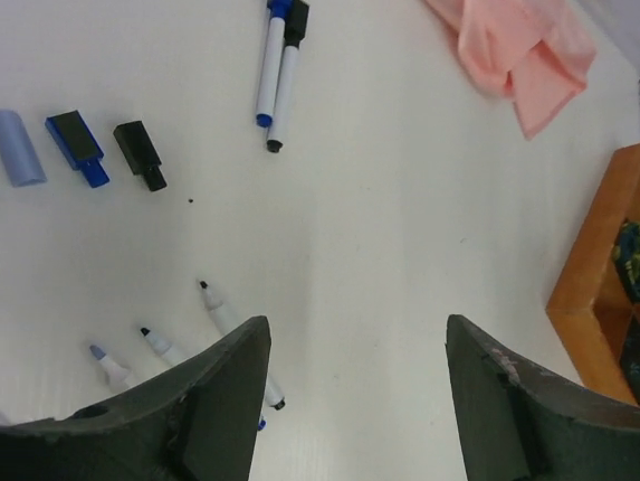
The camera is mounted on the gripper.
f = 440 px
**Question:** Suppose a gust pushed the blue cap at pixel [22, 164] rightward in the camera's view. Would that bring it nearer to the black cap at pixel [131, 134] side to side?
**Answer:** yes

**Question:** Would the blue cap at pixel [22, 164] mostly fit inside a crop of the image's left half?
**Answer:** yes

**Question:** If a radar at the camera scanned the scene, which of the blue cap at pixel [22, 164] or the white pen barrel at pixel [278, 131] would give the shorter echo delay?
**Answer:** the blue cap

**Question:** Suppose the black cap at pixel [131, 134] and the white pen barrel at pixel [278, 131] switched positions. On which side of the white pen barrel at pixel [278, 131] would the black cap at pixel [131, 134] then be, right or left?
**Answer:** right

